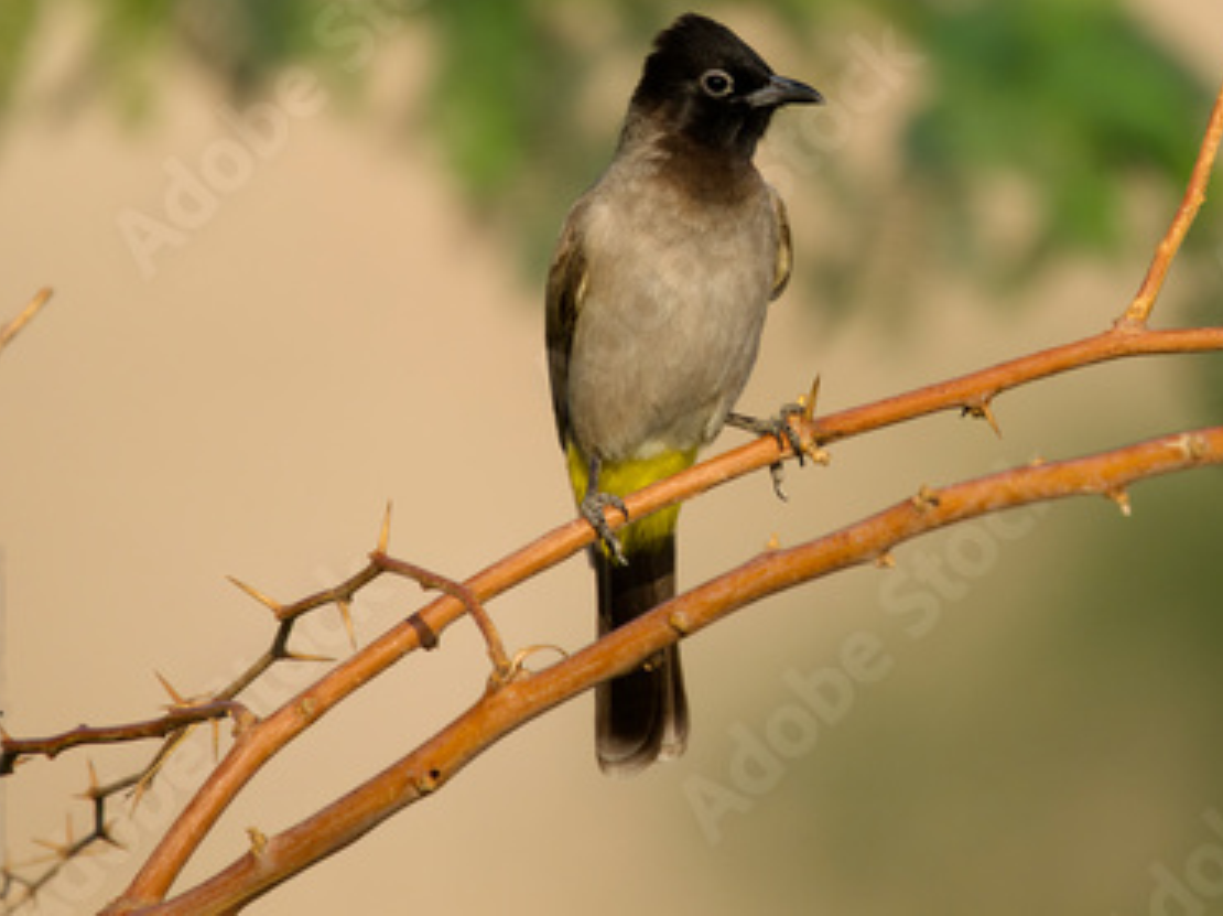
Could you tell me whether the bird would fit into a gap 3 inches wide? yep
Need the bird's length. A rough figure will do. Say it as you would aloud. seven inches
